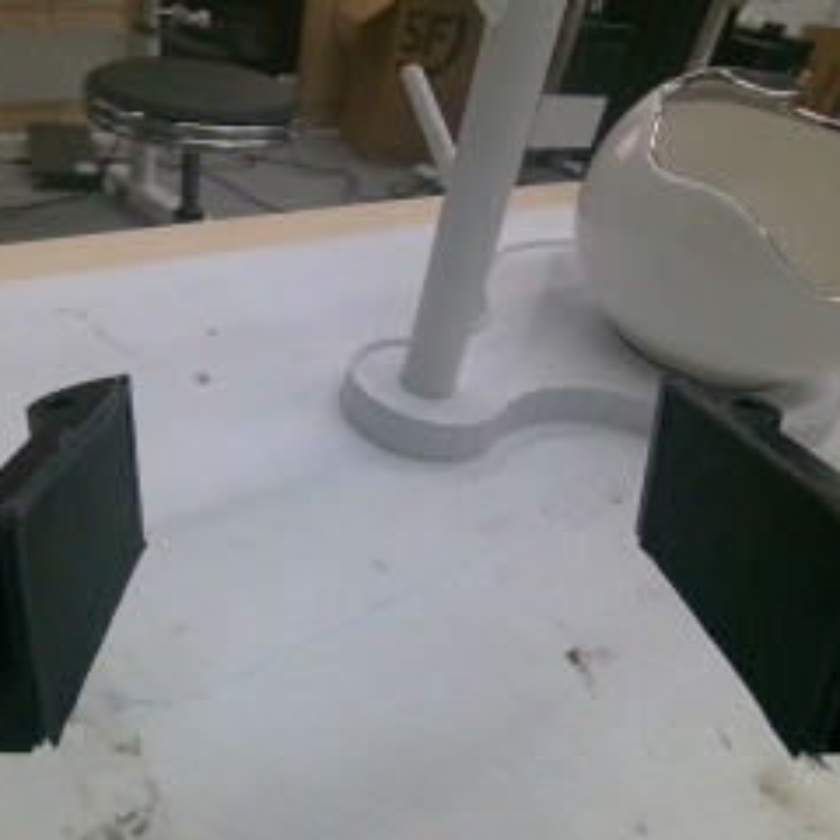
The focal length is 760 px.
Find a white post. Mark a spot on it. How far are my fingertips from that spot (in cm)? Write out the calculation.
Where the fingertips would meet: at (390, 470), depth ≈ 11.4 cm
White post: at (453, 302), depth ≈ 25.1 cm
Ahead = object depth - fingertip depth = 25.1 - 11.4 = 13.7 cm
Right of the fingertips ≈ 3.2 cm
Down from the fingertips ≈ -4.6 cm
Distance = √(ahead² + right² + down²) = √(13.7² + 3.2² + (-4.6)²) = 14.8 cm
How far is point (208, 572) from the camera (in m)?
0.204
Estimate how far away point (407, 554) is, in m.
0.222
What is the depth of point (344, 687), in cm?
18.2
